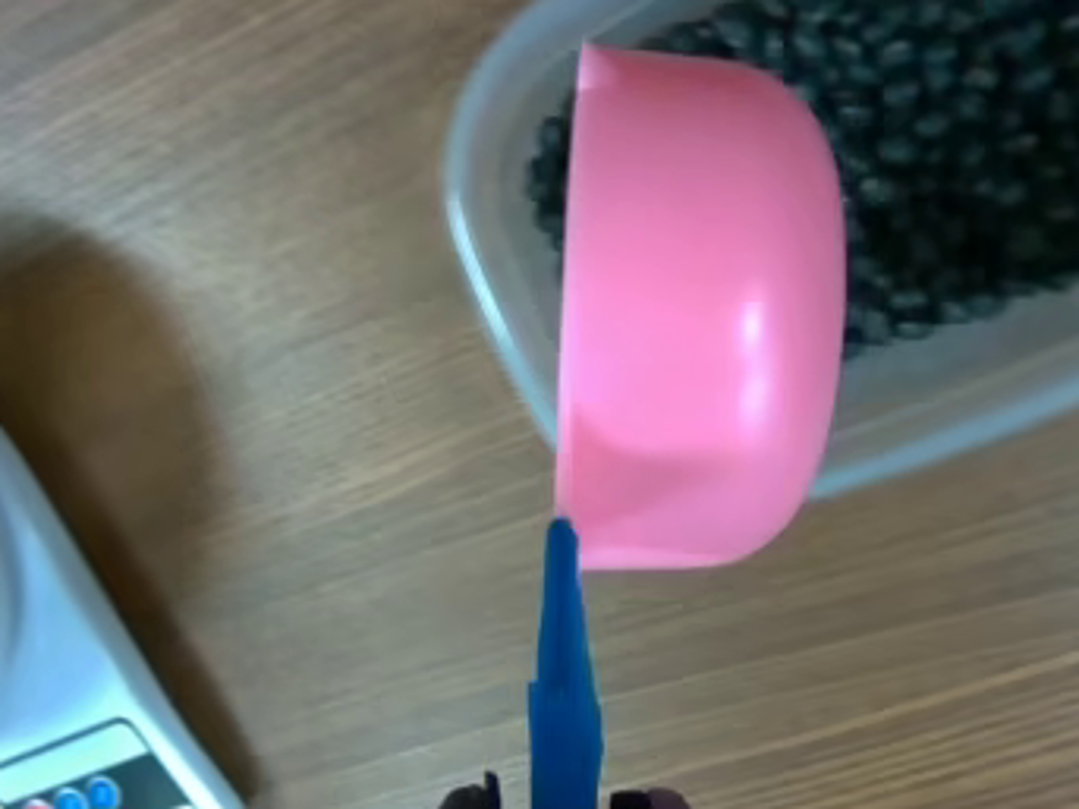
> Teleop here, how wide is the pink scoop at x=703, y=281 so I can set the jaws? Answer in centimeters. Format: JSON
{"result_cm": 4.0}
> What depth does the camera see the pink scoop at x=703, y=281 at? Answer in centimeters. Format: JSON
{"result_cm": 14.2}
